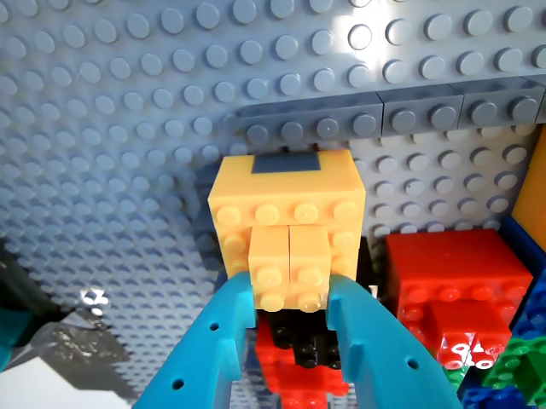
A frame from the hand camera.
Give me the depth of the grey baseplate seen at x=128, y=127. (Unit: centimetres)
About 7.6 centimetres.
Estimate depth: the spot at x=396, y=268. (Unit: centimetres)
About 7.9 centimetres.
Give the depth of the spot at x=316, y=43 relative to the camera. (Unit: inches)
About 2.4 inches.
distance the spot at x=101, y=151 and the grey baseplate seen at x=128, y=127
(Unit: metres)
About 0.012 metres.
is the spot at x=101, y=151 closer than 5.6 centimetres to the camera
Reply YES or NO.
NO.
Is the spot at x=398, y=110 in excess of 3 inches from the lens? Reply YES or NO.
NO.
